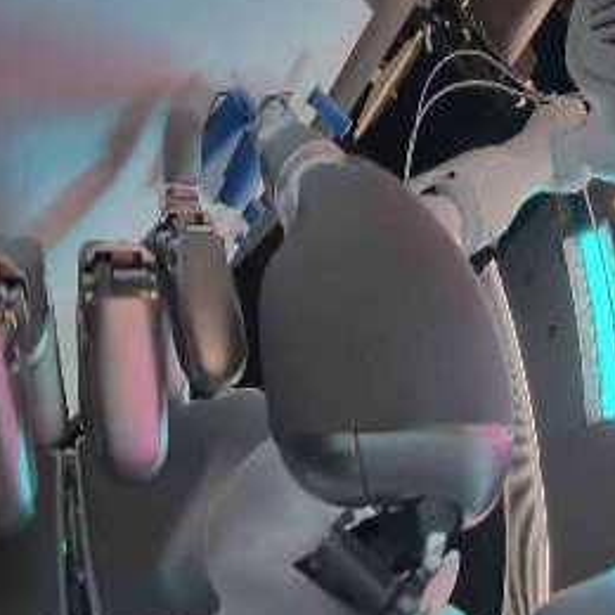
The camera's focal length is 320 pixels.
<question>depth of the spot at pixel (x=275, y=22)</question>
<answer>13.1 cm.</answer>
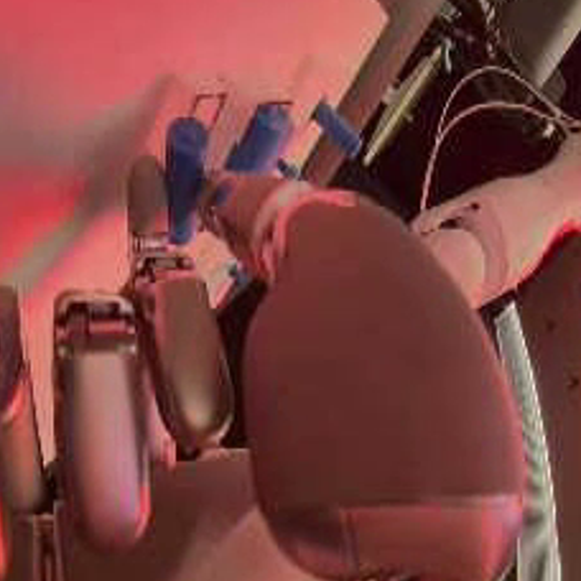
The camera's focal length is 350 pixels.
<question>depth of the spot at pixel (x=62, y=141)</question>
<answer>7.8 cm.</answer>
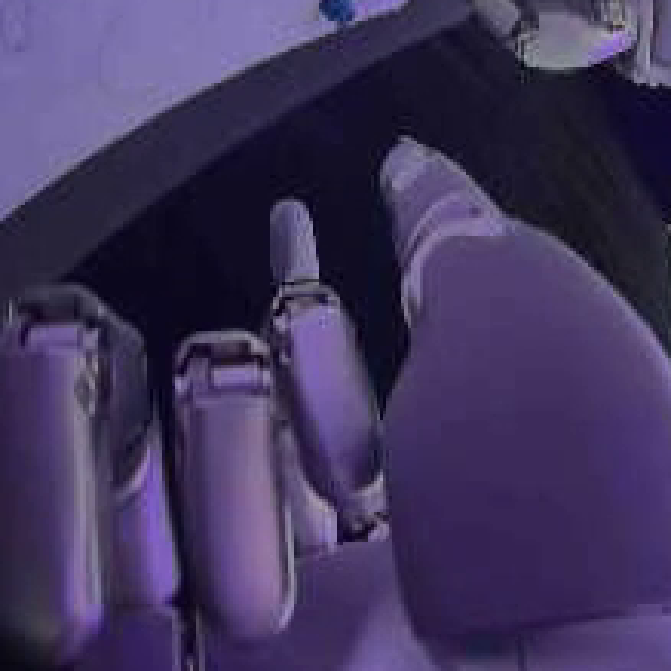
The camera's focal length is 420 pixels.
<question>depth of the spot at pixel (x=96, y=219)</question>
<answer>25.9 cm.</answer>
